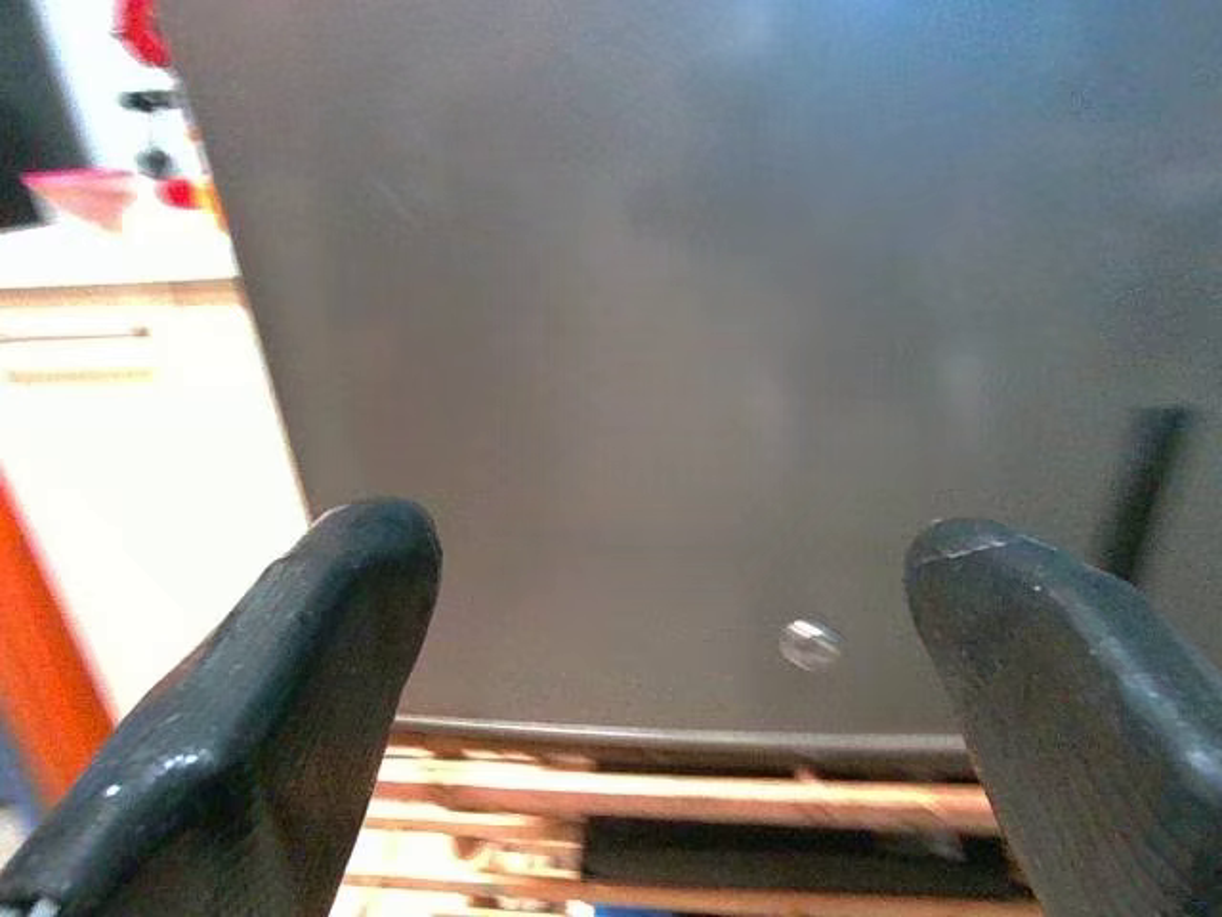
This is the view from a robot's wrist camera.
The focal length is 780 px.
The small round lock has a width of 26 millimeters.
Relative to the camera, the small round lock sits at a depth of 310 millimeters.
